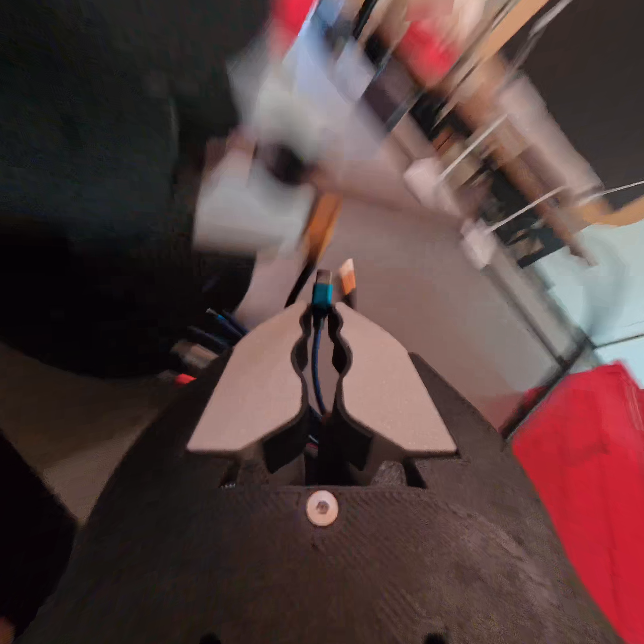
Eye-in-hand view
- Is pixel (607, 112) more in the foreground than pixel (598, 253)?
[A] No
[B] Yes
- B
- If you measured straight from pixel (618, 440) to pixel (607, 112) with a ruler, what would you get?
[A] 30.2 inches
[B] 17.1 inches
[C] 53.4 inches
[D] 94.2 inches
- B
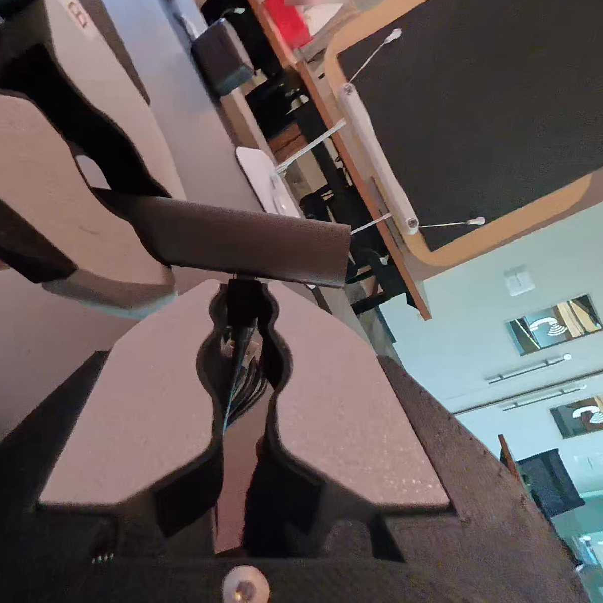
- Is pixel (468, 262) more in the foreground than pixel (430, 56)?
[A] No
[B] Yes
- A
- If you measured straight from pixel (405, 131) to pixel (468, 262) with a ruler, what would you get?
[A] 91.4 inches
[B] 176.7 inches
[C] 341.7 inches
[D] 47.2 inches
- B
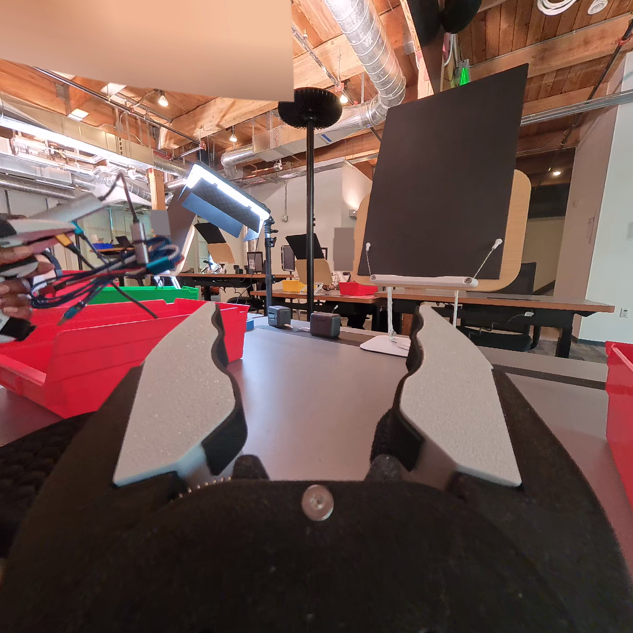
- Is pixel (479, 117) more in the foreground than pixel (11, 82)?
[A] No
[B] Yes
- B
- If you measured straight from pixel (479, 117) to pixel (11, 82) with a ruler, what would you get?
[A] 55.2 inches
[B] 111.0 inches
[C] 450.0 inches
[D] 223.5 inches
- D
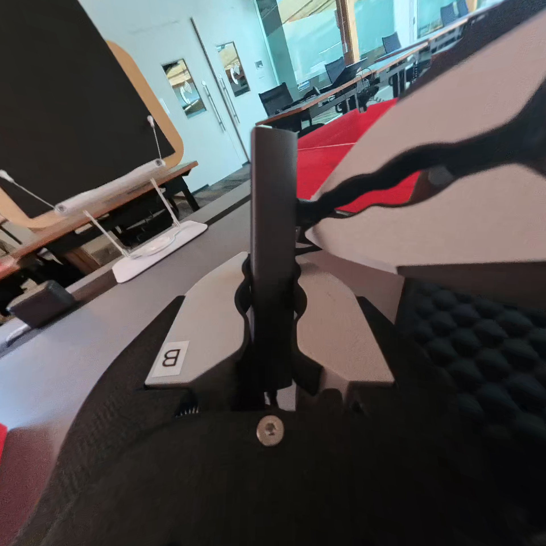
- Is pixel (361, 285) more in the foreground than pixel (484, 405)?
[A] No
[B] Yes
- A
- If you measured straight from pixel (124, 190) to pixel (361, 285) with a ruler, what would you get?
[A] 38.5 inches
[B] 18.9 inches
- B
